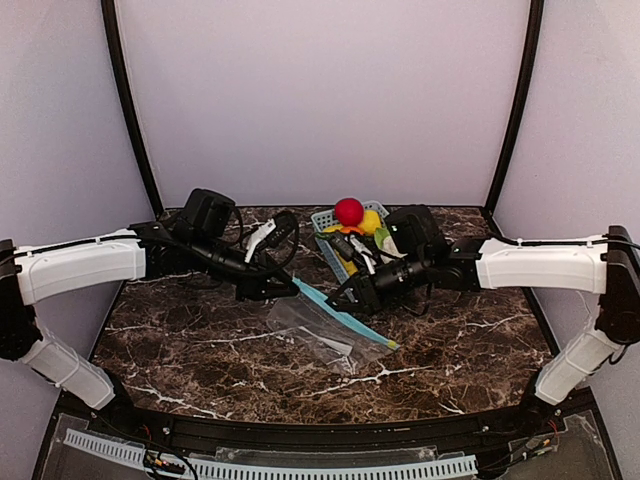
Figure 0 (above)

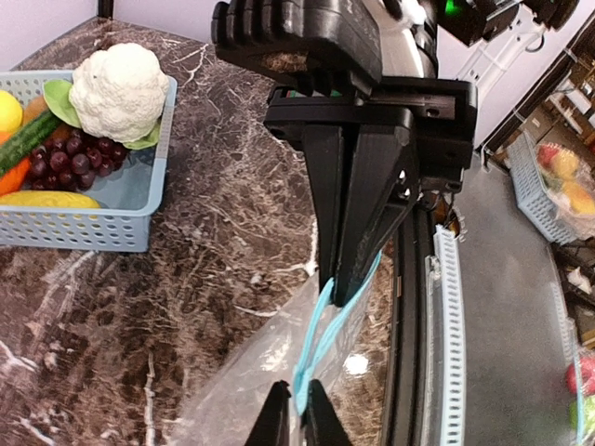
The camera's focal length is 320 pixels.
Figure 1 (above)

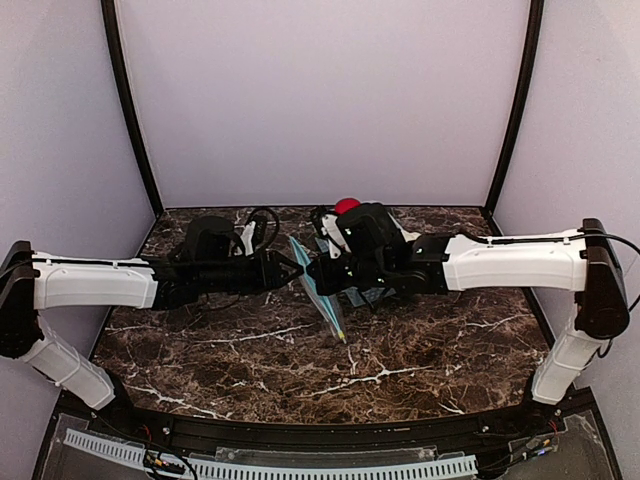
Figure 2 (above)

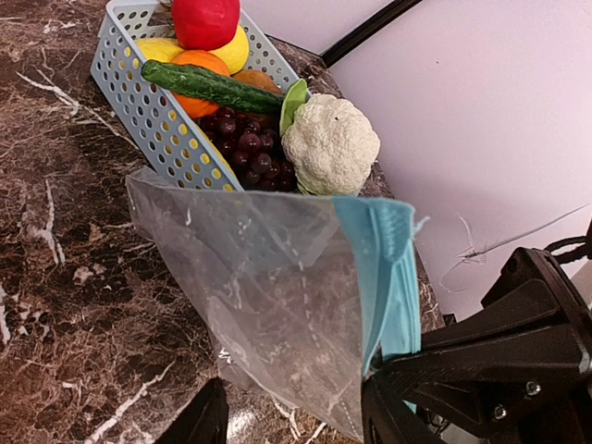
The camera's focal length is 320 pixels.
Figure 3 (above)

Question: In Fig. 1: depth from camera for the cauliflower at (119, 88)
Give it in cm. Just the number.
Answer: 25.5

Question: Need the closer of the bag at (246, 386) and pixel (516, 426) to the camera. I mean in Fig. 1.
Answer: bag at (246, 386)

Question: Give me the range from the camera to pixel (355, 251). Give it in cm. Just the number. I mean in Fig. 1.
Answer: 12.9

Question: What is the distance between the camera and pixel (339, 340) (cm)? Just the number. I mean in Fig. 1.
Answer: 31.9

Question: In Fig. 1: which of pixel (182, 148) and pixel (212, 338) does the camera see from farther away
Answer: pixel (182, 148)

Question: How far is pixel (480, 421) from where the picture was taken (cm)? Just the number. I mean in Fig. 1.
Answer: 31.0

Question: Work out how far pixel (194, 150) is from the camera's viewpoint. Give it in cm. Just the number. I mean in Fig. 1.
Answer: 40.0

